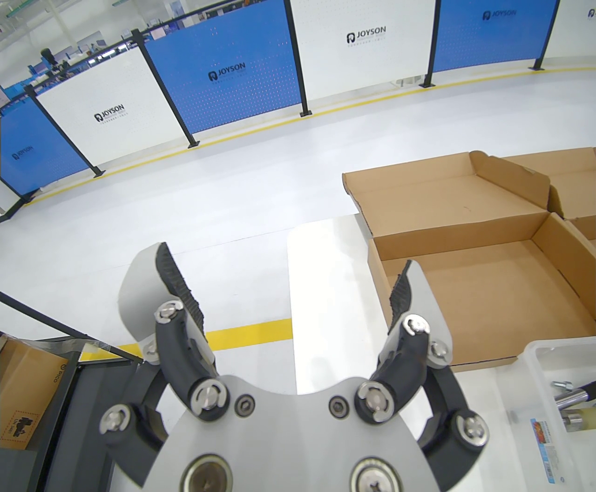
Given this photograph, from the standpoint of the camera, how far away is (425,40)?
86.58 inches

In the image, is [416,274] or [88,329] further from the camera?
[88,329]

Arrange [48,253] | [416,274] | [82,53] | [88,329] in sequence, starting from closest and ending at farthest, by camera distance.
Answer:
[416,274] → [88,329] → [48,253] → [82,53]

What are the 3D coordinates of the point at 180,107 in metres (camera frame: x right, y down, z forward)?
(-1.270, -1.661, 2.490)

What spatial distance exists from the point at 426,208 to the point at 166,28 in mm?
3071

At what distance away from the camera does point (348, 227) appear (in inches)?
19.85

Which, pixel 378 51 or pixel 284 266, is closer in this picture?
pixel 284 266

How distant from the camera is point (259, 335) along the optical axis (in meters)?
1.062

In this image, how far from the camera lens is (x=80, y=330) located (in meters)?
1.197

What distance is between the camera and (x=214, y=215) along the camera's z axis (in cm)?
169.6

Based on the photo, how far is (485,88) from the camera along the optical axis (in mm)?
2219

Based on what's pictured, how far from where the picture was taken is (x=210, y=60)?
7.348ft

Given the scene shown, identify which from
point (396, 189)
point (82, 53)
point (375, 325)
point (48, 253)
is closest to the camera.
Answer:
point (375, 325)

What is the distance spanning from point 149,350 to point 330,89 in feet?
10.558

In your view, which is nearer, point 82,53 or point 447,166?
point 447,166

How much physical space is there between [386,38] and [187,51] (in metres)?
2.082

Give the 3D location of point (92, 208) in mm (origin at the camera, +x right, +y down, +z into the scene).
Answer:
(-2003, -431, 2154)

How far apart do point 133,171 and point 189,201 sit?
1.298 meters

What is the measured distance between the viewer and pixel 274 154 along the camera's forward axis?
7.038 feet

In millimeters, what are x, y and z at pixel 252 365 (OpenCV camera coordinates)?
(-167, 511, 980)

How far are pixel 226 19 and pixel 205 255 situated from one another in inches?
93.48

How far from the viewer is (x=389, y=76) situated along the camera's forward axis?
97.72 inches

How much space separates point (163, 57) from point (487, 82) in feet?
11.657
